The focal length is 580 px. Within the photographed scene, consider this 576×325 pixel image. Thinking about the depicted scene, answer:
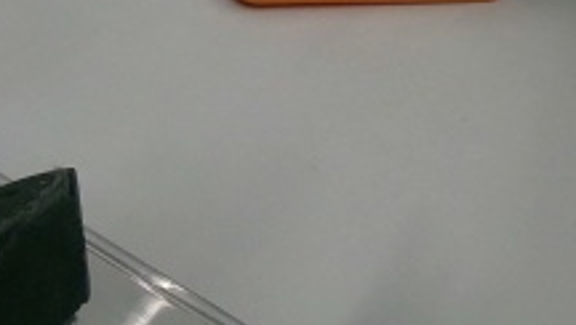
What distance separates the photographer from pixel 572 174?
0.771 feet

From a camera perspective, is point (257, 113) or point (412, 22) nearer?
point (257, 113)

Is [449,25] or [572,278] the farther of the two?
[449,25]

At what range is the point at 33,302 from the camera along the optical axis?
0.235ft

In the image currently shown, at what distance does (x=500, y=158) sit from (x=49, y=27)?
20.7cm

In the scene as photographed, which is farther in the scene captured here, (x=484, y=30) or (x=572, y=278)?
(x=484, y=30)

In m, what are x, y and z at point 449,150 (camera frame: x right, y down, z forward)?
(0.067, -0.005, 0.238)

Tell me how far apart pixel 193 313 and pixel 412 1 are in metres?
0.200

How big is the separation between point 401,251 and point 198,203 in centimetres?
7.5

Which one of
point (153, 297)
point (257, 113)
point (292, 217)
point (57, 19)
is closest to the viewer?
point (153, 297)

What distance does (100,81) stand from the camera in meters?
0.246

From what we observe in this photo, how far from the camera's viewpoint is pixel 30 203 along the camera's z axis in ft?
0.240

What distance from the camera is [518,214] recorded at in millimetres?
220

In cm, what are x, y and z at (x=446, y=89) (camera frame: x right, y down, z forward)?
(7.3, -3.4, 26.2)

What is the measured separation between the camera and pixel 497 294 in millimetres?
197

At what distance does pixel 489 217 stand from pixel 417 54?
0.309 ft

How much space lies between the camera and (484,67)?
10.76 inches

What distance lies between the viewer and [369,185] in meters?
0.223

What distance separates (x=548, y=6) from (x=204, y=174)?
0.218 metres

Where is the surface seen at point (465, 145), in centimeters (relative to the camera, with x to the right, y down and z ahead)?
(7.5, -0.7, 24.1)

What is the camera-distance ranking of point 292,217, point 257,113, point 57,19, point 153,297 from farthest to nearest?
point 57,19 → point 257,113 → point 292,217 → point 153,297

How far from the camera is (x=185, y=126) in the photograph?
0.767 ft

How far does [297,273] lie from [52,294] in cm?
12.7
